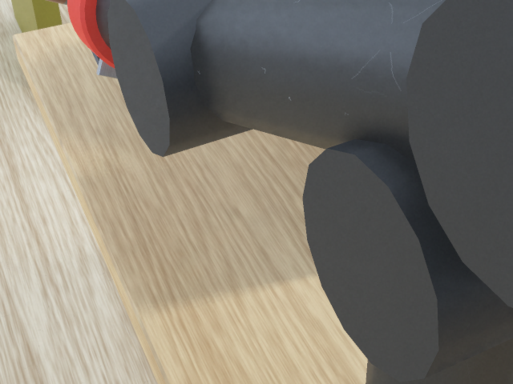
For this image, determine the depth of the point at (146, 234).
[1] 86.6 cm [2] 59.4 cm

2

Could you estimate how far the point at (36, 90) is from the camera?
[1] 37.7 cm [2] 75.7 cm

2

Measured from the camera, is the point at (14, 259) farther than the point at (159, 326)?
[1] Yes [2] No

1

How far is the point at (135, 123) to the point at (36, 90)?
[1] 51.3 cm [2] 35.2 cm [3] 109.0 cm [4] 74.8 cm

2

